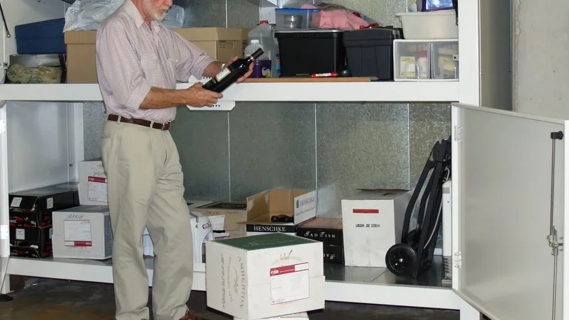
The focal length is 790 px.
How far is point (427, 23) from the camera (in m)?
3.949
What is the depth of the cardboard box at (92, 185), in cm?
505.5
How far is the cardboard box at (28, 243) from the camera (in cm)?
485.5
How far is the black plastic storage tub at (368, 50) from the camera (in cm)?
408.6
